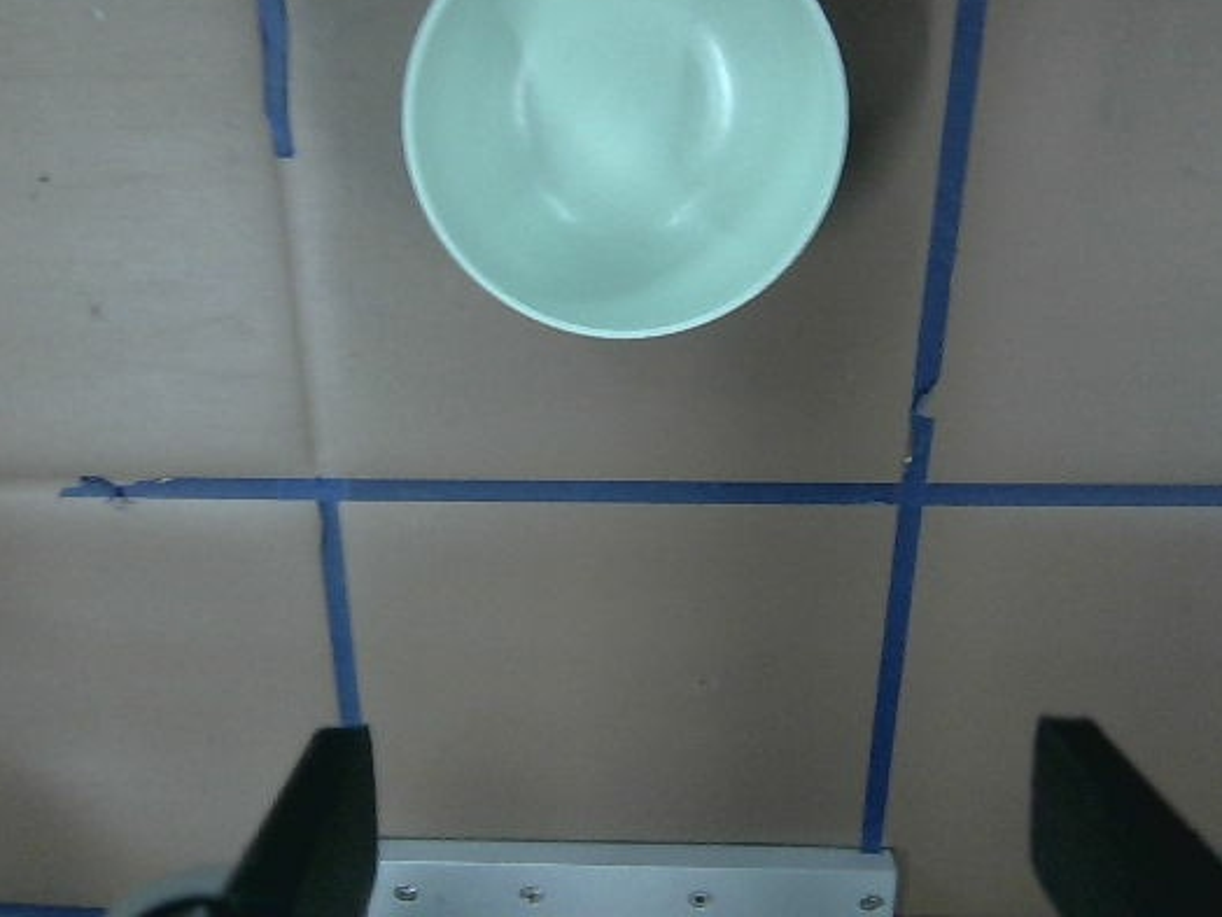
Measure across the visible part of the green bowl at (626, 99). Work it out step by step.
Physical size ≈ 13.4 cm
Edge pixels: (404, 115), (847, 115)
Apparent size = 847 − 404 = 443 px
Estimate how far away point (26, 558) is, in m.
0.458
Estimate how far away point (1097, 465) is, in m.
0.423
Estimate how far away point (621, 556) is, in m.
0.447
